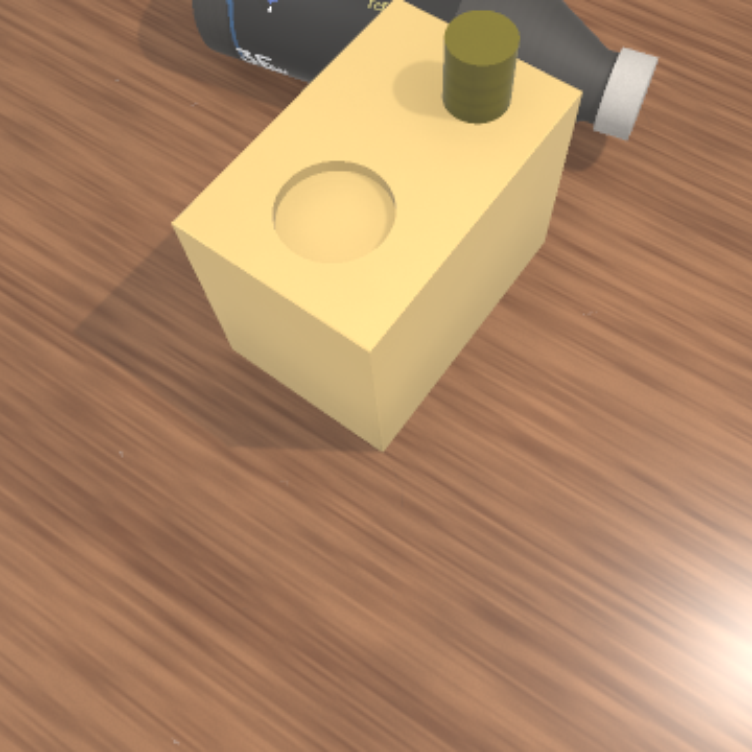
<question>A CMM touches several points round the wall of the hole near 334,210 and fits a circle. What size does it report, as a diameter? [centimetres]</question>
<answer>About 3 cm</answer>
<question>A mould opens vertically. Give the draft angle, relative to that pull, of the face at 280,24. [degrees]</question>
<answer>About 23 degrees</answer>
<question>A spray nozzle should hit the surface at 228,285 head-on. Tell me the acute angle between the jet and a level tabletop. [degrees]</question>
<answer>About 0 degrees</answer>
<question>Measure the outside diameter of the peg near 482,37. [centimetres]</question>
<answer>About 2 cm</answer>
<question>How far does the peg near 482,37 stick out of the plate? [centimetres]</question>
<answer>About 2 cm</answer>
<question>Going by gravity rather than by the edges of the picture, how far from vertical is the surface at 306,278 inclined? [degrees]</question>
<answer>About 90 degrees</answer>
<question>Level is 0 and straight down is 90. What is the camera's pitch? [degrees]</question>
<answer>About 66 degrees</answer>
